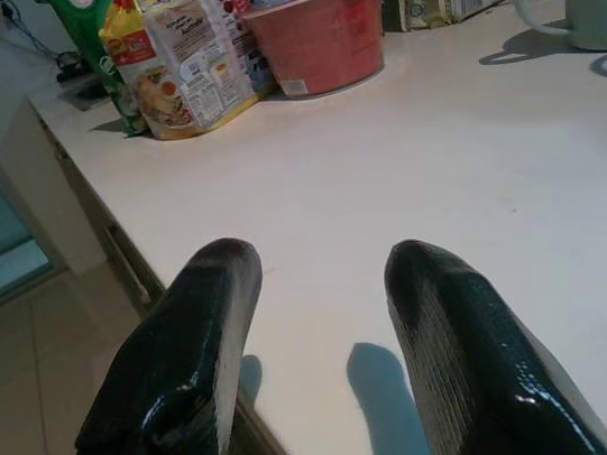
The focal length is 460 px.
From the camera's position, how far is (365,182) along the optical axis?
254 millimetres

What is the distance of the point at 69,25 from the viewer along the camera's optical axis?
1.492 ft

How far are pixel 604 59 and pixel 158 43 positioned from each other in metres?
0.336

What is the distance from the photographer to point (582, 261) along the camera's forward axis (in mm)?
158

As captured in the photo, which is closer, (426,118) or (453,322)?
(453,322)

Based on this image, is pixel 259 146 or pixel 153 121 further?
pixel 153 121

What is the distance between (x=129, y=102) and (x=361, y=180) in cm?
33.7

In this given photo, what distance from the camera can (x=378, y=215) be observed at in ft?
0.723

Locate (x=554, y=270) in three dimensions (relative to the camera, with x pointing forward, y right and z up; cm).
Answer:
(15.8, 8.5, -1.5)

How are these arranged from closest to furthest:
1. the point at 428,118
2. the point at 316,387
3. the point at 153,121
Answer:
the point at 316,387 < the point at 428,118 < the point at 153,121

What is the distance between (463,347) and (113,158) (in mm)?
462

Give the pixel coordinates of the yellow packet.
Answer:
[186, 54]

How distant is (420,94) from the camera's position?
13.75 inches

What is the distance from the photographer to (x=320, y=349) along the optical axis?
15.9cm

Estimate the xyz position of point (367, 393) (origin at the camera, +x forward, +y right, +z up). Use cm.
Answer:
(13.8, 1.9, -5.0)

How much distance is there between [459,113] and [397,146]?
0.050 metres

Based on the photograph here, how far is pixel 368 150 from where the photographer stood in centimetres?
28.8

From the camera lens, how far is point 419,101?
336 mm
